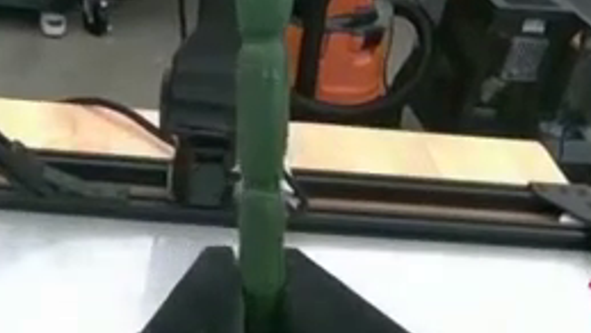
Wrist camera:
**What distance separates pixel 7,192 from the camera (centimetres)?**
61.0 centimetres

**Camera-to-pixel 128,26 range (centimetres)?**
280.0 centimetres

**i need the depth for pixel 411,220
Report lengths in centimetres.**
68.7 centimetres

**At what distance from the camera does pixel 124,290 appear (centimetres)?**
56.4 centimetres

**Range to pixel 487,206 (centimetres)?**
72.7 centimetres

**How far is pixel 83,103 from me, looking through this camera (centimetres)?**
76.7 centimetres

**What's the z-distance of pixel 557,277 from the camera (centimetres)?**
67.8 centimetres

